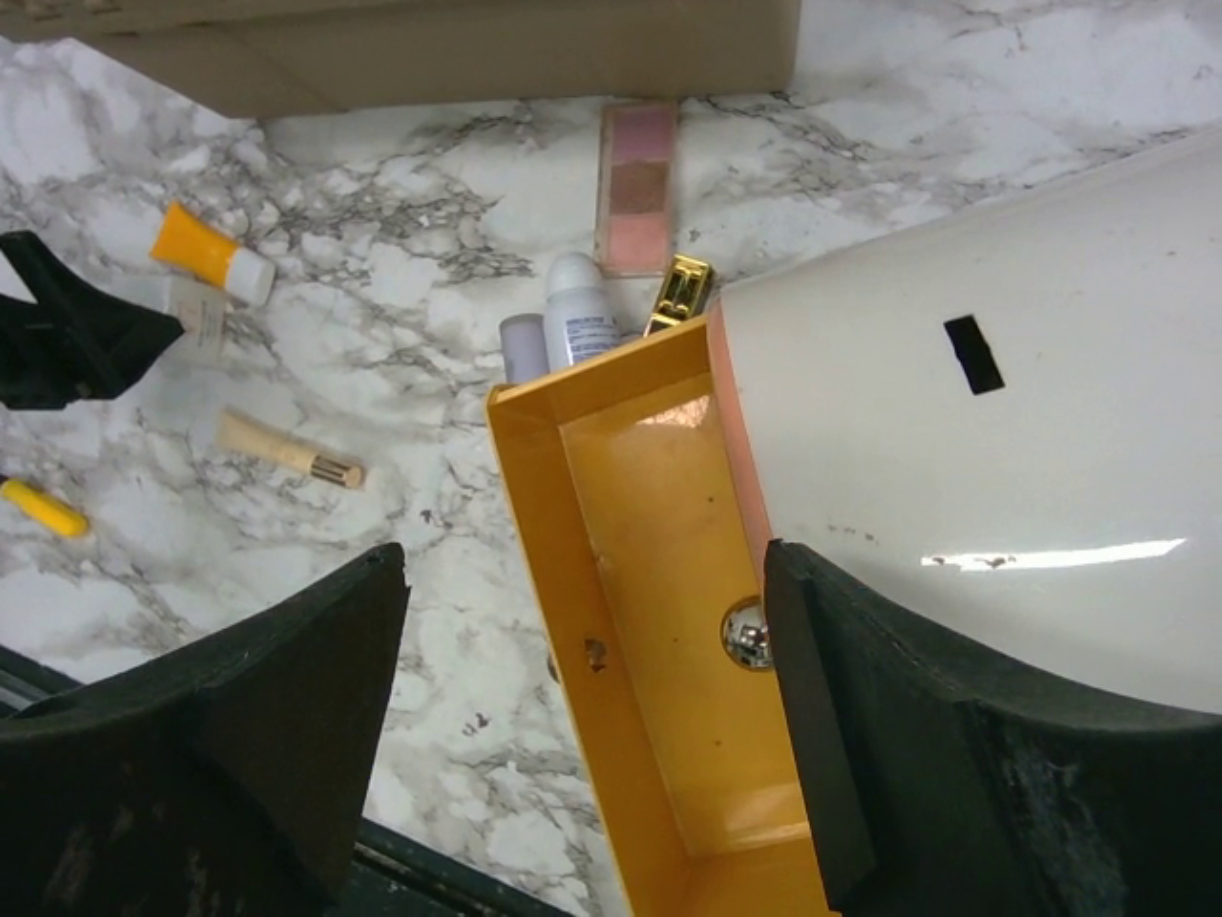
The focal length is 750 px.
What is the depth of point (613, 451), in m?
0.35
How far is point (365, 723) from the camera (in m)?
0.12
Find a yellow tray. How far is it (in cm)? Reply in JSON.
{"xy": [608, 444], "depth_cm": 34.9}
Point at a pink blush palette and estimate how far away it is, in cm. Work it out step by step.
Location: (638, 132)
Endpoints: (632, 275), (640, 103)
Size in the image = √((640 - 632)² + (275 - 103)²) = 172 px
Actual size ≈ 10.5 cm
Distance = focal length · actual size / size in the image = 750 · 10.5 / 172 = 45.8 cm
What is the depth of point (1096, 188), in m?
0.19
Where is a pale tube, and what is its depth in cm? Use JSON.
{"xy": [239, 434], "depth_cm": 53.9}
